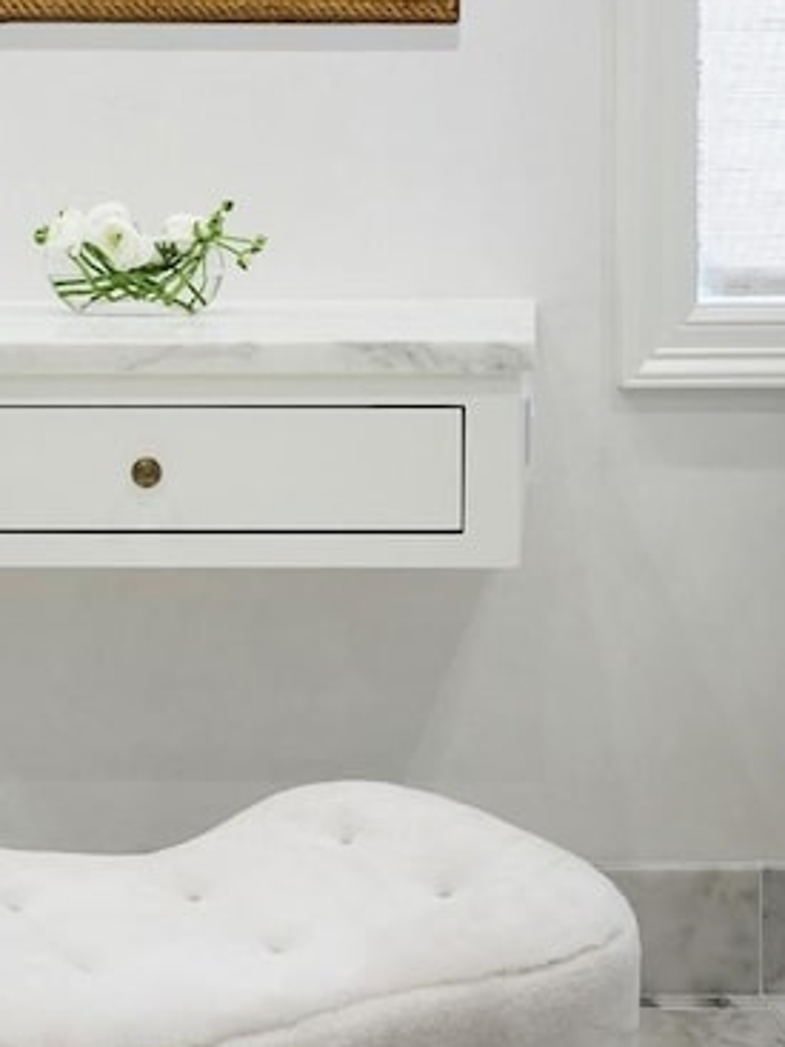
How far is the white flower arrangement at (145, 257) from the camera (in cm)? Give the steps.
Edges: (38, 255), (265, 246)
Real size ≈ 26.4 cm
Size in pixels = √((265 - 38)² + (255 - 246)²) = 227 px
Focal length ≈ 1840 px
Depth = focal length × real size / size in pixels = 1840 × 26.4 / 227 = 214.0 cm
